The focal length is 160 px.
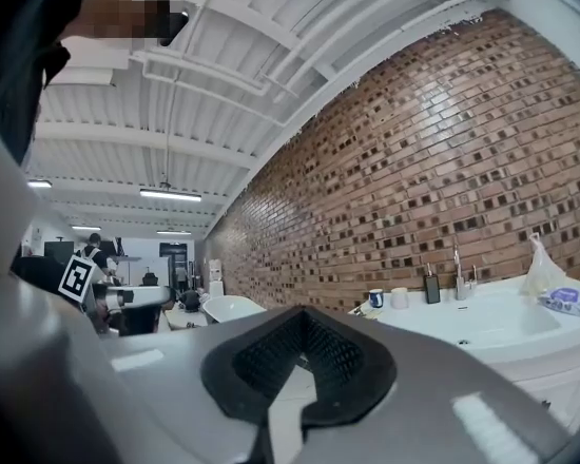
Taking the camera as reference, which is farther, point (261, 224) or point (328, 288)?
point (261, 224)

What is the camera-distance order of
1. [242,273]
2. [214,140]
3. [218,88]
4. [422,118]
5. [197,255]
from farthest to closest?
[197,255] > [242,273] > [214,140] > [218,88] > [422,118]

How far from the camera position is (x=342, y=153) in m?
1.10

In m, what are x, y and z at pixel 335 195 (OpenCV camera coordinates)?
(0.344, -0.275, 1.150)

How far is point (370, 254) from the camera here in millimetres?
915

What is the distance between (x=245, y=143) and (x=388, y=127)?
214.6cm

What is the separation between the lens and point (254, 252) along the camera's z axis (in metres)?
2.23

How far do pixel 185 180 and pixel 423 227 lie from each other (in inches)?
155.09

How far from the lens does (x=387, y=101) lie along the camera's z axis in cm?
78.0

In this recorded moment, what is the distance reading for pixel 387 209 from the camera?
0.83 metres

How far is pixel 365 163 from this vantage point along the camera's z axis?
0.95 m

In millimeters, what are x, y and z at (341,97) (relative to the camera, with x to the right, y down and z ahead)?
(428, -1190, 1101)

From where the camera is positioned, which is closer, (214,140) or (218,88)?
(218,88)

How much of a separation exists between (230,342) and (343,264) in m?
1.10

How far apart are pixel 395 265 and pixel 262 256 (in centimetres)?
159.9

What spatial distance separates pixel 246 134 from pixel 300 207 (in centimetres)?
155.4

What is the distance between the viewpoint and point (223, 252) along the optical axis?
3.74 meters

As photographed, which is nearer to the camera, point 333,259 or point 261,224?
point 333,259

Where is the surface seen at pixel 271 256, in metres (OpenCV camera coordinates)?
(-0.218, 0.290, 1.859)

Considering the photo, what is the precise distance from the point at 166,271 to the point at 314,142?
16.899 ft

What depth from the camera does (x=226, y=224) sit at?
11.771 ft

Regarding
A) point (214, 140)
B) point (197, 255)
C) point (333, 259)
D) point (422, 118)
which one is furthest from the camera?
point (197, 255)

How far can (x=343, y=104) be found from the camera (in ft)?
3.57
